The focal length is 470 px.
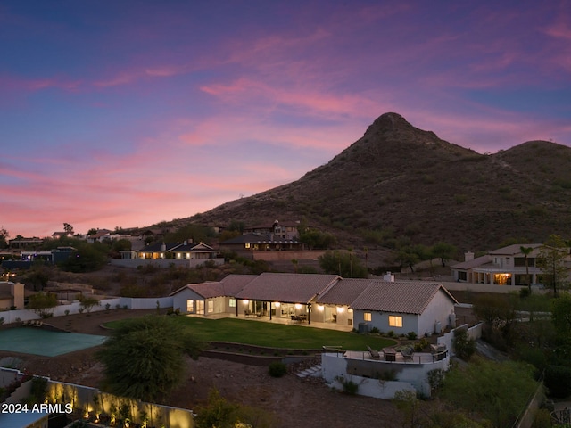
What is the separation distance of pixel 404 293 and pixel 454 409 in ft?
49.5

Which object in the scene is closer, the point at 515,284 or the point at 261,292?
the point at 261,292

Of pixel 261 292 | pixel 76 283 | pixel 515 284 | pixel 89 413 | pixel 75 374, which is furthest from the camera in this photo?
pixel 76 283

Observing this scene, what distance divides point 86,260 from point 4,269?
14.8m

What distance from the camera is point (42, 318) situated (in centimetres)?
4184

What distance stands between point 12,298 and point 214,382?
96.8 ft

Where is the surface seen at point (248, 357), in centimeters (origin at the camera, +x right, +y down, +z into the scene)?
(-222, 860, 2822)

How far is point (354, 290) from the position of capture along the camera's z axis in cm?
3791

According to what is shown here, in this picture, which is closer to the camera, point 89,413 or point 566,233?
point 89,413

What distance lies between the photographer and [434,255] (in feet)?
227

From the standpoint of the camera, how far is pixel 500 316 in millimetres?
35500

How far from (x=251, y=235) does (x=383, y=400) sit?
57071 millimetres

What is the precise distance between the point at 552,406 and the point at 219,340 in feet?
65.8

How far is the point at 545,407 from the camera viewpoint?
24.5 meters

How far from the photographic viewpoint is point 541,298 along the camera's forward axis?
122ft

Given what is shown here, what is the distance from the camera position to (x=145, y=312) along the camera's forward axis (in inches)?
1763

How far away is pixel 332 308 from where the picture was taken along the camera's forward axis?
3794 centimetres

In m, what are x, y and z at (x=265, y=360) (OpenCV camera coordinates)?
(-1.19, 8.67, 27.75)

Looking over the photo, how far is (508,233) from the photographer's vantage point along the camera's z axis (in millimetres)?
79938

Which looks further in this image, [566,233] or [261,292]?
[566,233]

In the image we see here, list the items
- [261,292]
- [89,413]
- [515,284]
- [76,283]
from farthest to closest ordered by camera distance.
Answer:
[76,283], [515,284], [261,292], [89,413]

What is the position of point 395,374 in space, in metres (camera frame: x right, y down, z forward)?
(5.67, 8.28, 24.17)

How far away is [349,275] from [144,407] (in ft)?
114
